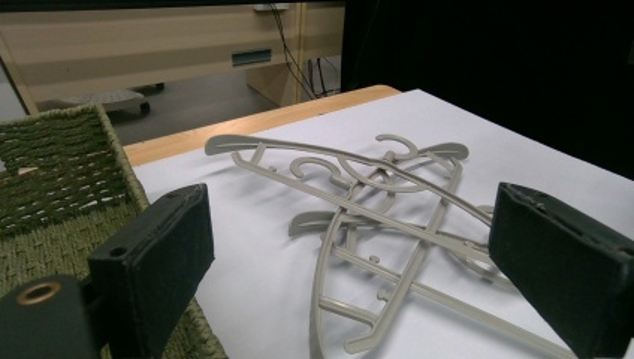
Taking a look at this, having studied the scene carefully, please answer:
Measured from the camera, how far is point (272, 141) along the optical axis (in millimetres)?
445

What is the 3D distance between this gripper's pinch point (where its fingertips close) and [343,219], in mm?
251

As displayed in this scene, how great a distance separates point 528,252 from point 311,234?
291mm

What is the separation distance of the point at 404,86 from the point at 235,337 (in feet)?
4.725

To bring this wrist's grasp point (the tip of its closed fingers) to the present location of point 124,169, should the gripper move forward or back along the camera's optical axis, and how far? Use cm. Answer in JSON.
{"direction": "forward", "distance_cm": 11.6}

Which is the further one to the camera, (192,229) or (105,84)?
(105,84)

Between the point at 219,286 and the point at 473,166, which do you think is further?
the point at 473,166

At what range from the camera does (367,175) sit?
45.4 centimetres

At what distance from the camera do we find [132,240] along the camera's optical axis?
0.065 m

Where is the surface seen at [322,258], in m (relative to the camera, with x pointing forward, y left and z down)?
(0.318, -0.005, 0.077)

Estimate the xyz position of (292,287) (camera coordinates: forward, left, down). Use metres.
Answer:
(0.303, 0.024, 0.101)

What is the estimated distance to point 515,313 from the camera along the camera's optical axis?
29.8 centimetres

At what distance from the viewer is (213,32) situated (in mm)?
1399

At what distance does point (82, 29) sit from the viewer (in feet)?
3.710

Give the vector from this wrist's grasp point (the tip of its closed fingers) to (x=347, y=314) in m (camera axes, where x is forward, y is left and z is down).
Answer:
(0.166, -0.016, 0.109)

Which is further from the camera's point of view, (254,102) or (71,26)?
(254,102)

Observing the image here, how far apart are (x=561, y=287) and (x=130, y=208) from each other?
39.2cm

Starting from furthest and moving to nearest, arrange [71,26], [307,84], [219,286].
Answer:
[307,84] > [71,26] > [219,286]

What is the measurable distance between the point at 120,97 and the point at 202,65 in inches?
22.13

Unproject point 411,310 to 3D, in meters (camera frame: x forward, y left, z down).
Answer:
(0.294, -0.086, 0.119)

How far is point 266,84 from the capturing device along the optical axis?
2023 mm

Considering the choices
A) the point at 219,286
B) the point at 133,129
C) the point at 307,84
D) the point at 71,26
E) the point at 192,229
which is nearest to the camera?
the point at 192,229

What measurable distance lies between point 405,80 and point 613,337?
154.8cm

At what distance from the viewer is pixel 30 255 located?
298 millimetres

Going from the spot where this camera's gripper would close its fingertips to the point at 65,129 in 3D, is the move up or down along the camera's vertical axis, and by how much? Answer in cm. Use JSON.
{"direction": "up", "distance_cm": 5.4}

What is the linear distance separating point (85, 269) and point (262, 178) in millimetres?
213

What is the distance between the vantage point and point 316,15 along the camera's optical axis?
64.70 inches
